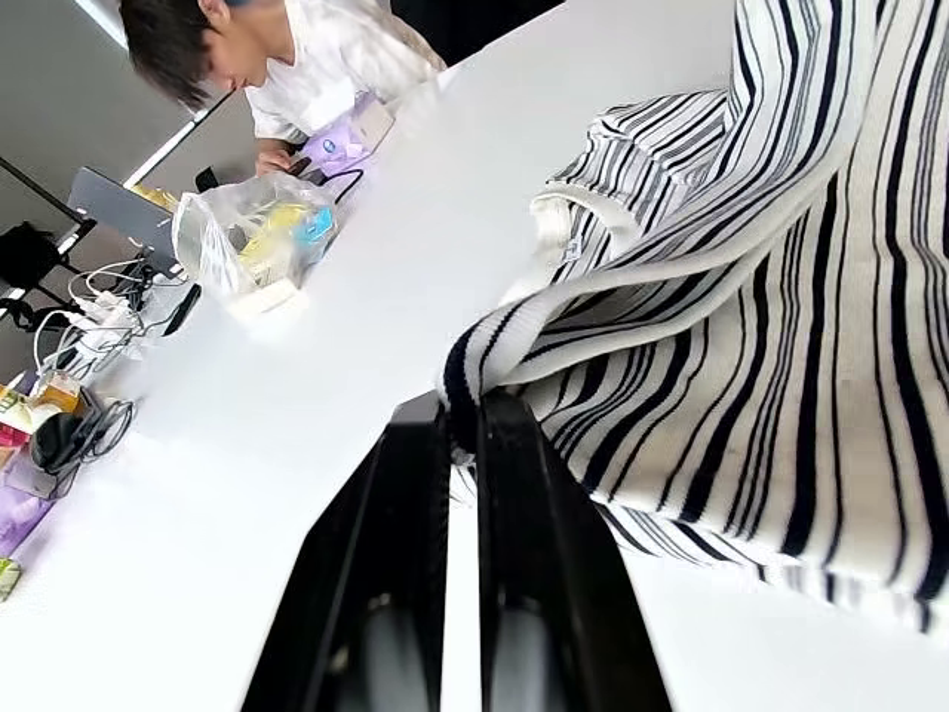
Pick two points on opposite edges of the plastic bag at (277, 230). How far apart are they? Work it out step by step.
Real size ~ 19.6 cm
Edge pixels: (175, 252), (335, 218)
Size in pixels = sqrt((335 - 175)**2 + (252 - 218)**2) = 164 px
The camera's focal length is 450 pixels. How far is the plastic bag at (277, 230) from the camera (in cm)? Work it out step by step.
Depth = focal length * real size / size in pixels = 450 * 19.6 / 164 = 53.8 cm
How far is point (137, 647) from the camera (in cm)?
31.7
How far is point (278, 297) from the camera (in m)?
0.529
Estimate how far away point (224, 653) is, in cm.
26.5
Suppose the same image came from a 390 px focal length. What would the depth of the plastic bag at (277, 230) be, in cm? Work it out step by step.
Depth = focal length * real size / size in pixels = 390 * 19.6 / 164 = 46.6 cm
